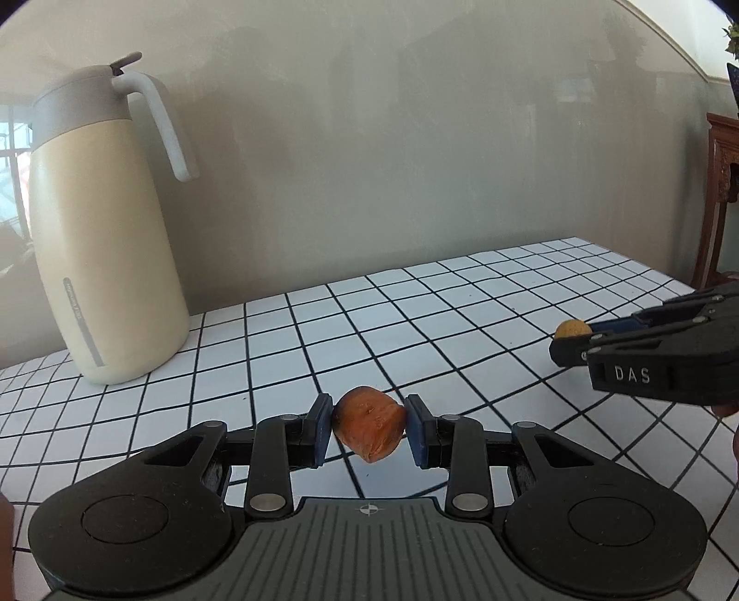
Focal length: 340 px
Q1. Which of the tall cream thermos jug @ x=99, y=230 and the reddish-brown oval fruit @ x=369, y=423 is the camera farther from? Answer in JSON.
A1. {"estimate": "tall cream thermos jug"}

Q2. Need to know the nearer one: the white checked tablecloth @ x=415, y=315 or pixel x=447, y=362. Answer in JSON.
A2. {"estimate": "pixel x=447, y=362"}

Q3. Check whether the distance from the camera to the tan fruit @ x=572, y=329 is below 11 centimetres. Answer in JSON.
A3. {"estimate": false}

